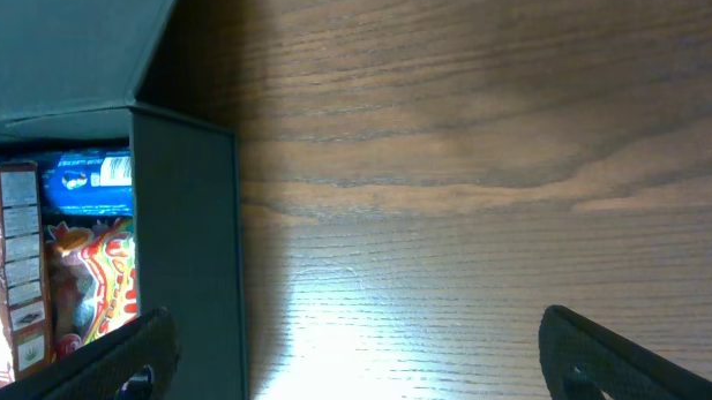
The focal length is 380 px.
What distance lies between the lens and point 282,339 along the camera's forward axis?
235mm

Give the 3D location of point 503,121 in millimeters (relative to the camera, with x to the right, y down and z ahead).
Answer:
(78, -41, 198)

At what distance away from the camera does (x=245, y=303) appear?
241 millimetres

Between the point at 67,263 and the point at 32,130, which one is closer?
the point at 32,130

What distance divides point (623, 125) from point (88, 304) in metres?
0.32

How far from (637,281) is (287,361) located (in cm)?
19.9

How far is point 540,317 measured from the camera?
196 mm

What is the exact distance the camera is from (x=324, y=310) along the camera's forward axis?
227 mm

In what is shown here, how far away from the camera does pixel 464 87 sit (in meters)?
0.20

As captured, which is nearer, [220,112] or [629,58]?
[629,58]

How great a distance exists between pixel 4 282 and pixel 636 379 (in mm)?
283

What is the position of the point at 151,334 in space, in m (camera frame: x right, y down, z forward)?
(-0.048, 0.032, 0.087)

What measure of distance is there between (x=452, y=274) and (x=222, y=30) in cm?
20.9

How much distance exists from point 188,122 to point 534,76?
180mm

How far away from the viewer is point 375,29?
21.4 centimetres

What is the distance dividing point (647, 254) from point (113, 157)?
0.28m

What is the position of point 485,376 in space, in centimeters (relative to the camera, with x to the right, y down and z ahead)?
(7.1, 9.7, 20.4)

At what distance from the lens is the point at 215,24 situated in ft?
0.79

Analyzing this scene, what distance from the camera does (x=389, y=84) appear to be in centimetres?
21.3

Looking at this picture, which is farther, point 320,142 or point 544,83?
point 320,142

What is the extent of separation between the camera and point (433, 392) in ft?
0.69
